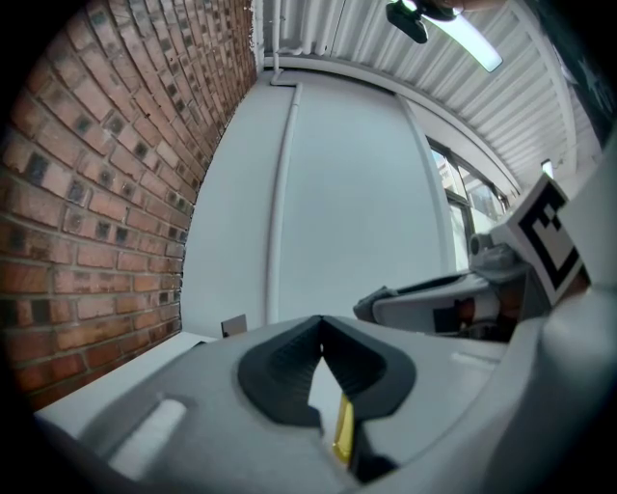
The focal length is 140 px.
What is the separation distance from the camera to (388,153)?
72.0 cm

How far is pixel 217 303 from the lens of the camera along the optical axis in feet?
1.547

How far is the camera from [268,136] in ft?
2.100

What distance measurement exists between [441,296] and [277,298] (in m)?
0.494

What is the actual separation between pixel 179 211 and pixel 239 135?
50.8cm

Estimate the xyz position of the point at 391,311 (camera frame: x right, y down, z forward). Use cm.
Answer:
(6.9, 5.8, 11.0)

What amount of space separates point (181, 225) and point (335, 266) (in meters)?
0.639

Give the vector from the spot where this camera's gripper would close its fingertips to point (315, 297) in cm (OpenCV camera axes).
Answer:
(0.4, 14.9, 41.7)

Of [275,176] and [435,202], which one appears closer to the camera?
[275,176]

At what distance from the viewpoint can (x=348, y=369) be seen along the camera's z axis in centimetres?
7.3

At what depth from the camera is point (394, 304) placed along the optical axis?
0.357ft

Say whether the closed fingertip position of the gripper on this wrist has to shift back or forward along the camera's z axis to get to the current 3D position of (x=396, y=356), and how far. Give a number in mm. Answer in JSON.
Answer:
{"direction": "back", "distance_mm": 62}

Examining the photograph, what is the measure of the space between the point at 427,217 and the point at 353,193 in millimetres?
455

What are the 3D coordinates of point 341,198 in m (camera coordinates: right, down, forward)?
(0.128, -0.201, 0.619)

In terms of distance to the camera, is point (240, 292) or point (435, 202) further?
point (435, 202)

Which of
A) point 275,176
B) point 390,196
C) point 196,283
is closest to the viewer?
point 196,283

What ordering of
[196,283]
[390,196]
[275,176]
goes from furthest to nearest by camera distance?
[390,196]
[275,176]
[196,283]

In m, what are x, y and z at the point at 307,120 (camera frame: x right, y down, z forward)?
(-0.033, -0.721, 0.696)

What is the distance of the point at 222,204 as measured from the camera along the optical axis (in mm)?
547

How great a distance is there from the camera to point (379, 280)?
57.1 cm

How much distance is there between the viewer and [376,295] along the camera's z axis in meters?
0.138

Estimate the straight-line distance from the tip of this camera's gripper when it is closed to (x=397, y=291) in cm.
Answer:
8.4

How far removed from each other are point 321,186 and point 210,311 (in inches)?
27.02

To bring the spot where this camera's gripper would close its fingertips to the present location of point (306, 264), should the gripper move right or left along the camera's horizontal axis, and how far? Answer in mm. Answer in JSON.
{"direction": "left", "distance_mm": 33}

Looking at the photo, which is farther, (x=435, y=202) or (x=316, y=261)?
(x=435, y=202)

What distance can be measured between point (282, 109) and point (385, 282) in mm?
1114

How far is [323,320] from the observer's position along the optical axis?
0.101 metres
